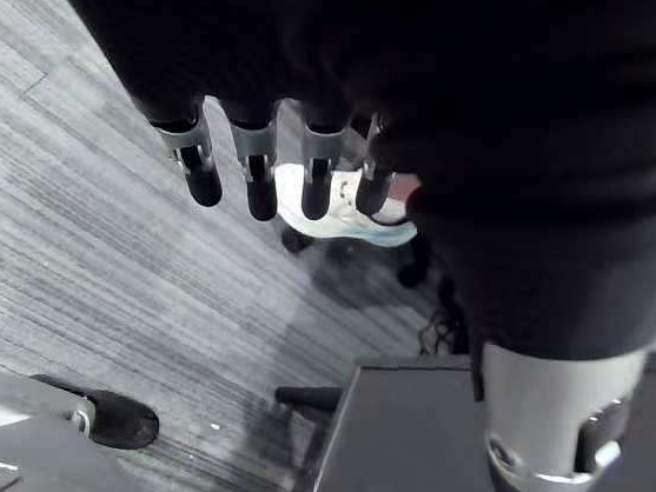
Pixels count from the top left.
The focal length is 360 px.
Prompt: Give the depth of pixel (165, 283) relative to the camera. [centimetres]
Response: 58.9

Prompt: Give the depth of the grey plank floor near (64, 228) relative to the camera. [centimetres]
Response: 52.4

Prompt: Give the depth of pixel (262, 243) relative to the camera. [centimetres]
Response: 70.6

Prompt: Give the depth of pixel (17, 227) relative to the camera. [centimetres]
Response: 49.4

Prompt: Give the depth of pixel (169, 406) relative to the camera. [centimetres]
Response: 55.1

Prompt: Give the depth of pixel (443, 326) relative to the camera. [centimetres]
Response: 72.6

